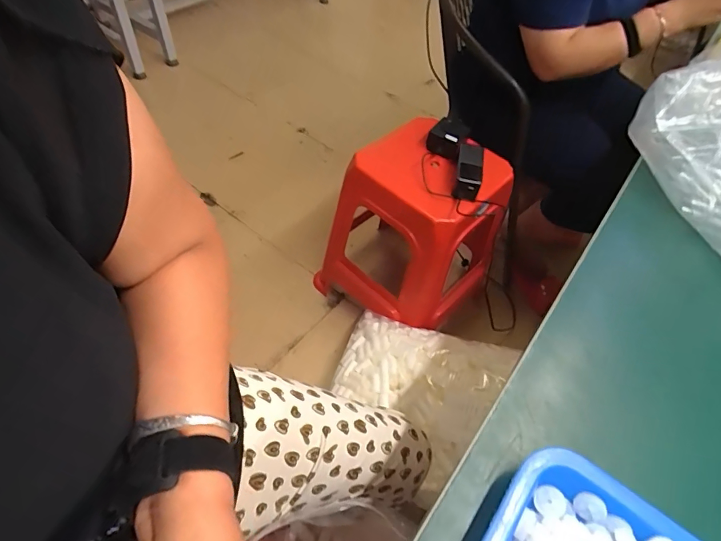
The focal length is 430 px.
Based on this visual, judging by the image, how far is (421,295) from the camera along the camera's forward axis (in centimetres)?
107.4

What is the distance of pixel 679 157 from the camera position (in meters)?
0.575

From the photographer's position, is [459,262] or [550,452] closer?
[550,452]

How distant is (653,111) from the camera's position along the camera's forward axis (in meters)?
0.611

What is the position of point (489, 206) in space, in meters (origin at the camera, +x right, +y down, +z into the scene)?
(0.276, -0.137, 0.924)

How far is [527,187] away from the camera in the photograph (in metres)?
1.372

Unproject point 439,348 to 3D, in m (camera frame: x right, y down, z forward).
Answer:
(0.180, 0.178, 0.989)

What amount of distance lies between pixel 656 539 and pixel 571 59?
3.092ft

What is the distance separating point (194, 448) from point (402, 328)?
2.706 ft

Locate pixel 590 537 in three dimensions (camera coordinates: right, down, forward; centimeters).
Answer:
(15.5, 18.0, 29.2)

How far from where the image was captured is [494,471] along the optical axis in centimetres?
33.7

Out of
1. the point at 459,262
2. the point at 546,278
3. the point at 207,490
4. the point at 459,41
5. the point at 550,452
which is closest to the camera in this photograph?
the point at 207,490

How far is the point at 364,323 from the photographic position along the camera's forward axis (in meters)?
1.110

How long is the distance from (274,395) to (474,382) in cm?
50.5

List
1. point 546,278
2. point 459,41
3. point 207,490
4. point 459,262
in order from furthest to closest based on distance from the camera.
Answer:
1. point 459,262
2. point 546,278
3. point 459,41
4. point 207,490

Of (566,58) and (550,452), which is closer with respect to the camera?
(550,452)

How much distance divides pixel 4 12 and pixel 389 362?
0.891m

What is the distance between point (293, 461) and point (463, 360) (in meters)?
0.563

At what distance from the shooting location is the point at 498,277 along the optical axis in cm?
146.1

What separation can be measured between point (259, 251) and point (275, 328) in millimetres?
292

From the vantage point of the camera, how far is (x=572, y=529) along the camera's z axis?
0.966ft

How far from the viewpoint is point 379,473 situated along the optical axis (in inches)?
22.17

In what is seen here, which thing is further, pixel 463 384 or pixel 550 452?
pixel 463 384
